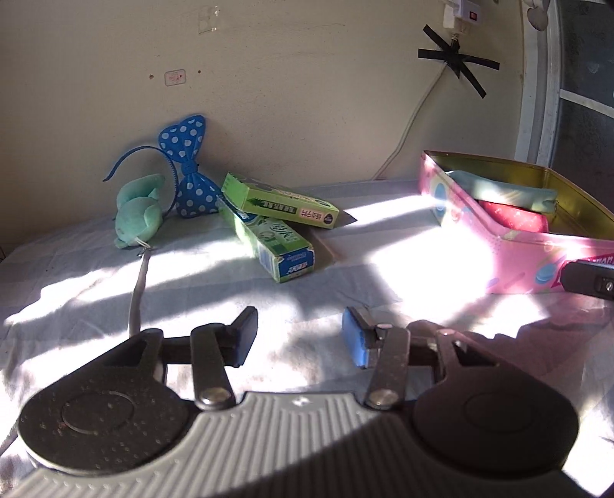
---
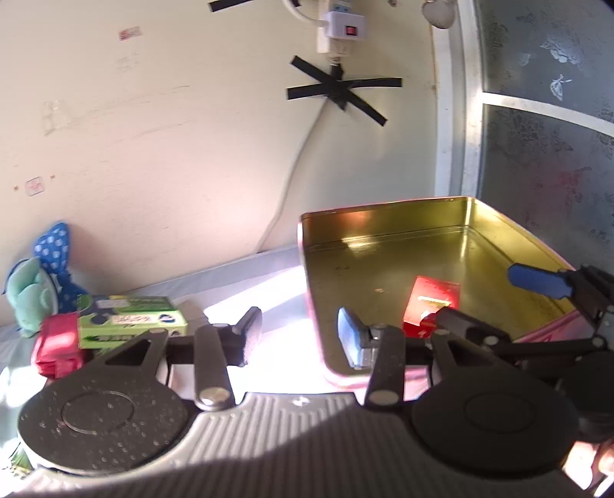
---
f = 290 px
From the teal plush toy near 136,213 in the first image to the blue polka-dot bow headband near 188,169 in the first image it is 11.6 centimetres.
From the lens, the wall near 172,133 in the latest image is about 35.5 centimetres away.
